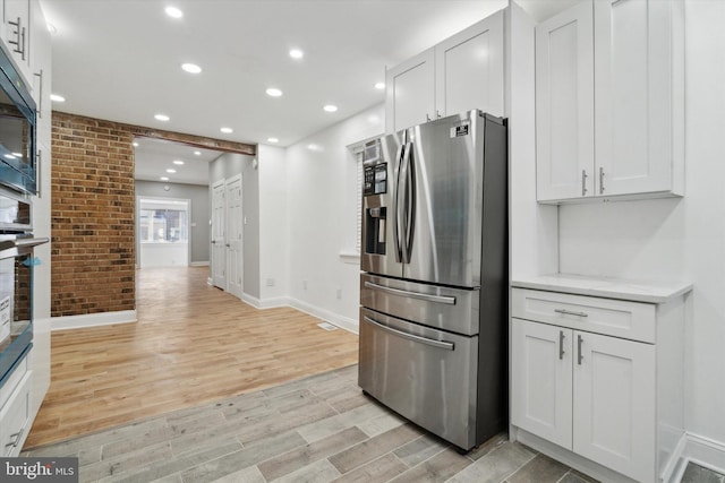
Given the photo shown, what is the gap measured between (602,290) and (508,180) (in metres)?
0.74

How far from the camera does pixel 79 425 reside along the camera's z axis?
2107mm

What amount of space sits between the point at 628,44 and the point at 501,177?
34.7 inches

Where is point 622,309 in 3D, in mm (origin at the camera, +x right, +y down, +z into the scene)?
(1142, 298, 1544)

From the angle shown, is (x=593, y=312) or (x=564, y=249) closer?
(x=593, y=312)

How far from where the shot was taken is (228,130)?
4.85m

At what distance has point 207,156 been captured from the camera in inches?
280

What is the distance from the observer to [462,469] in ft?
5.68

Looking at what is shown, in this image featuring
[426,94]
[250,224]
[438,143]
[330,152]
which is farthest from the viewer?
[250,224]

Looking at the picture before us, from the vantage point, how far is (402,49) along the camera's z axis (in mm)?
2750

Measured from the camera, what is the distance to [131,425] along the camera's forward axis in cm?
211

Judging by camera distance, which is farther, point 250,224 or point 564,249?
point 250,224

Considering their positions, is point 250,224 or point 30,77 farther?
point 250,224

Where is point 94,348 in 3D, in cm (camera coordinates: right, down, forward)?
(-267, 107, 351)

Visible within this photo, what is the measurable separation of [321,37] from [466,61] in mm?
1101

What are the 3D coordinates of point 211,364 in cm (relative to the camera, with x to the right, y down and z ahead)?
(-134, 109, 311)

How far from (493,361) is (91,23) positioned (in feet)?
11.2

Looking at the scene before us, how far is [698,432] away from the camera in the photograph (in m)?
1.82

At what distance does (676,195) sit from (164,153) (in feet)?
24.6

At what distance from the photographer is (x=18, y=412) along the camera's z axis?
1.63 metres

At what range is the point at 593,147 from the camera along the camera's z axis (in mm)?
1917

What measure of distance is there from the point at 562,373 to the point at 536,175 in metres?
1.14

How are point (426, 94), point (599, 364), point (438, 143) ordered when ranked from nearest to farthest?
point (599, 364), point (438, 143), point (426, 94)
